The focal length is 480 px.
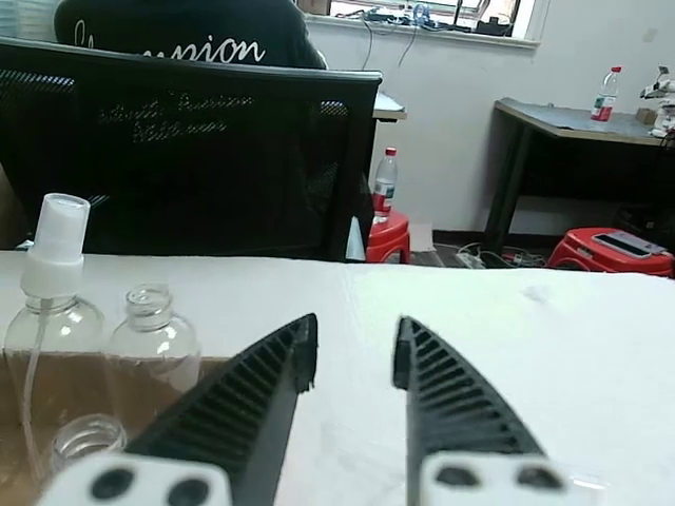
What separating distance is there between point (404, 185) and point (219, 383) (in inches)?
86.49

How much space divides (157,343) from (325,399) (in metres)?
0.152

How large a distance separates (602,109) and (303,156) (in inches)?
71.47

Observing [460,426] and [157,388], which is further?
[157,388]

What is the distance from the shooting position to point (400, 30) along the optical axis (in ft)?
6.501

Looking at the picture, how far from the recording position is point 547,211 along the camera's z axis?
2237 millimetres

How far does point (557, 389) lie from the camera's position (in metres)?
0.360

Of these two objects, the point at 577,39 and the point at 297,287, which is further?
the point at 577,39

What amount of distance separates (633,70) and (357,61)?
1.243m

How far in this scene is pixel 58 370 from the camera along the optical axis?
22.8cm

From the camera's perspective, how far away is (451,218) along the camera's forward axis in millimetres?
2335

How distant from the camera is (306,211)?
2.091ft

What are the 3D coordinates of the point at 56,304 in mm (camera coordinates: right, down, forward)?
(-122, 25, 213)

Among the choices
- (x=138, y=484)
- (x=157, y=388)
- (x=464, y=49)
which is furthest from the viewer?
(x=464, y=49)

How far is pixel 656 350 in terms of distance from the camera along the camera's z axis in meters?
0.413

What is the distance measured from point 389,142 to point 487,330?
1824 mm

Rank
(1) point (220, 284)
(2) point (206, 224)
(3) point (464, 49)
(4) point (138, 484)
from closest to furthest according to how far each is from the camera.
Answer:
(4) point (138, 484)
(1) point (220, 284)
(2) point (206, 224)
(3) point (464, 49)

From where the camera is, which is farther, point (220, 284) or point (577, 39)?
point (577, 39)

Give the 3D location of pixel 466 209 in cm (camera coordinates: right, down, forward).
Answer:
(65.5, -18.9, 232.3)

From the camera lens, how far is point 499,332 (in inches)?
16.59

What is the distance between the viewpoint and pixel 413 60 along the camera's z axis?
2.029 metres

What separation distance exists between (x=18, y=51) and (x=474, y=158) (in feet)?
6.605

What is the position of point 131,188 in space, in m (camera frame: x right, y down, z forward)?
(-0.243, -0.073, 0.582)
